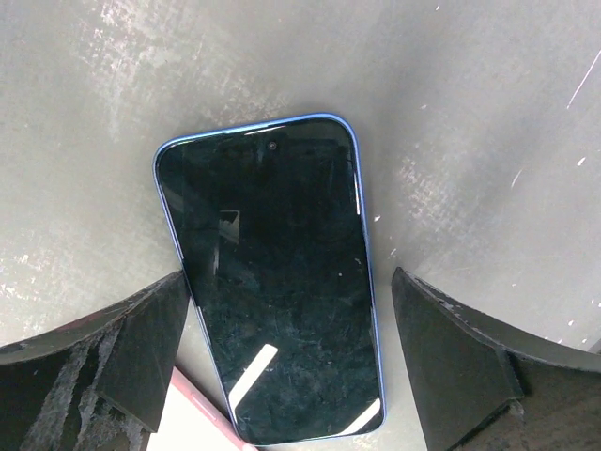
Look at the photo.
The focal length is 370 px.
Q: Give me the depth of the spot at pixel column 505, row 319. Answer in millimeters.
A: Approximately 160 millimeters
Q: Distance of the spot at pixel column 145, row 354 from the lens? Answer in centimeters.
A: Approximately 10.4 centimeters
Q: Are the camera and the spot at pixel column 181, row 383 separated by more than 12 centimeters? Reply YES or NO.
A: YES
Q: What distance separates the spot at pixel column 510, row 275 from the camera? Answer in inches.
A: Approximately 6.0 inches
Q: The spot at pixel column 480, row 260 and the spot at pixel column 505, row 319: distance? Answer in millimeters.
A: Approximately 33 millimeters
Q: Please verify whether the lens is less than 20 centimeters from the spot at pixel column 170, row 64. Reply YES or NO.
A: YES
